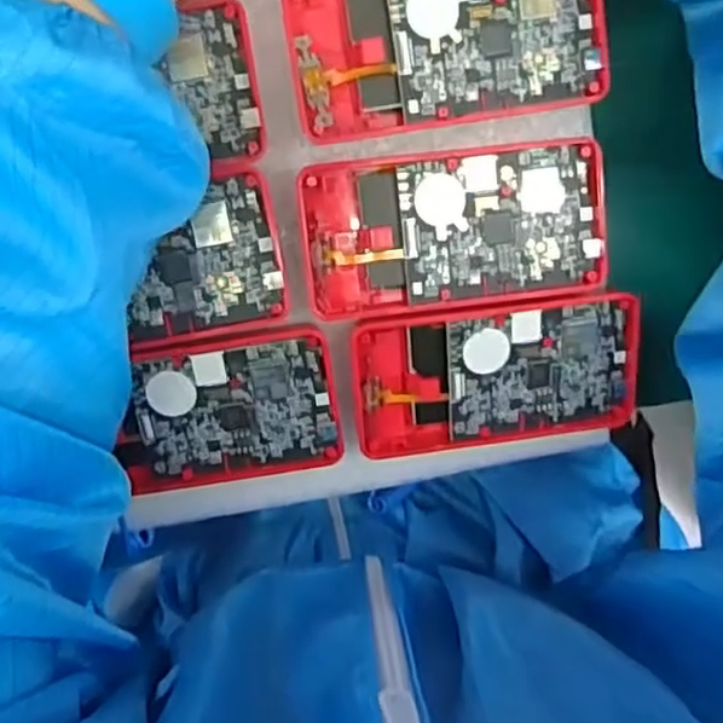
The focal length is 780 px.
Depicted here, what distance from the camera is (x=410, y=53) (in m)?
0.298

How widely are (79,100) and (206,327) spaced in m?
0.113

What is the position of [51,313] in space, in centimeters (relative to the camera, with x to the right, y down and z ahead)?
(-9.0, -1.4, 22.5)

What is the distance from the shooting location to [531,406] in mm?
341

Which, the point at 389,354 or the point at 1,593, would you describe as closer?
the point at 1,593

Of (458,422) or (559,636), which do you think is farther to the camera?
(458,422)

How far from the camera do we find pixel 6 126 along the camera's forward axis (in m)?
0.205

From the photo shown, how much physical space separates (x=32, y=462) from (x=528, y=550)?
0.303 m

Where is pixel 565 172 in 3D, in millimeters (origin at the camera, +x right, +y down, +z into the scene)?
(82, -76, 315)

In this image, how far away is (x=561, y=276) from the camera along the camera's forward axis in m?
0.323

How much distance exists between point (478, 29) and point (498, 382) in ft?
0.464

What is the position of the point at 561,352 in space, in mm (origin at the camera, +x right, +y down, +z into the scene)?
(85, -4, 334)

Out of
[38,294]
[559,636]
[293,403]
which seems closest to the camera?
[38,294]

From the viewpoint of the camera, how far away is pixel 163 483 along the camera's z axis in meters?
0.334

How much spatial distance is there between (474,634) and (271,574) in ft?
0.334

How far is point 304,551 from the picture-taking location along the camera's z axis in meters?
0.454

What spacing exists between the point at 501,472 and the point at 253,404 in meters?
0.201

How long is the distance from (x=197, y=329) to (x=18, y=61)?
0.130 metres

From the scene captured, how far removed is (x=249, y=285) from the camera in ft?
1.008

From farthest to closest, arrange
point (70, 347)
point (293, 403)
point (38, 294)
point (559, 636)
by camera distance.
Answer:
point (293, 403)
point (559, 636)
point (70, 347)
point (38, 294)

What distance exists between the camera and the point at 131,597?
1.571ft

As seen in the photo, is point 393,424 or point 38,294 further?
point 393,424

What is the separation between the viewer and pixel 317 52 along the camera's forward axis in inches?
11.71
